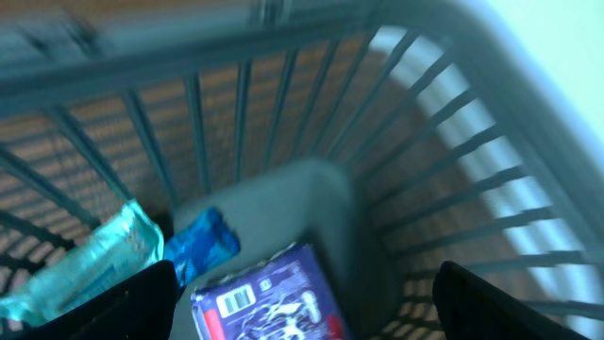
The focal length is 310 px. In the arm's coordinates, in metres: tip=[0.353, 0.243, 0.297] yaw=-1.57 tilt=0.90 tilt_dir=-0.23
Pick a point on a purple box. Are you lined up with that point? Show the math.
Purple box: at (274, 303)
Where the gripper would land if lowered straight down: (237, 295)
Error right in the image ≈ 0.035 m
Error up in the image ≈ -0.006 m
Image right, in the arm's axes = (cos(yaw), sin(yaw)) = (cos(-1.57), sin(-1.57)) = (0.001, -1.000)
Image up, in the arm's axes = (-sin(yaw), cos(yaw)) = (1.000, 0.001)
Move = error right × image right + error up × image up = 0.035 × (0.001, -1.000) + (-0.006) × (1.000, 0.001) = (-0.006, -0.035) m
Target = tip + move = (0.353, 0.243) + (-0.006, -0.035) = (0.347, 0.208) m
Distance to move = √((-0.006)² + (-0.035)²) = 0.036 m
Lined up (within 0.02 m)? 0.036 ≥ 0.02, so no
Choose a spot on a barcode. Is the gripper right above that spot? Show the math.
Barcode: at (238, 298)
Where the gripper would land if lowered straight down: (237, 295)
Error right in the image ≈ 0.001 m
Error up in the image ≈ -0.003 m
Image right, in the arm's axes = (cos(yaw), sin(yaw)) = (cos(-1.57), sin(-1.57)) = (0.001, -1.000)
Image up, in the arm's axes = (-sin(yaw), cos(yaw)) = (1.000, 0.001)
Move = error right × image right + error up × image up = 0.001 × (0.001, -1.000) + (-0.003) × (1.000, 0.001) = (-0.003, -0.001) m
Target = tip + move = (0.353, 0.243) + (-0.003, -0.001) = (0.350, 0.242) m
Distance to move = √((-0.003)² + (-0.001)²) = 0.003 m
Lined up (within 0.02 m)? 0.003 < 0.02, so yes
